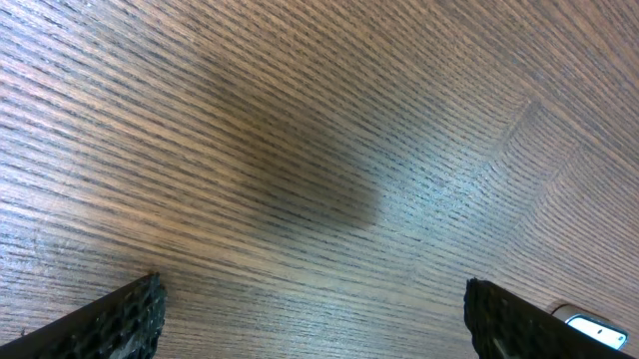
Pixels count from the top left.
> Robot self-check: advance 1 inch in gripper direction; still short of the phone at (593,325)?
yes
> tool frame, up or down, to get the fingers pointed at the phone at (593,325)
down
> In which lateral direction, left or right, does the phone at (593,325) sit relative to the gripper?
right
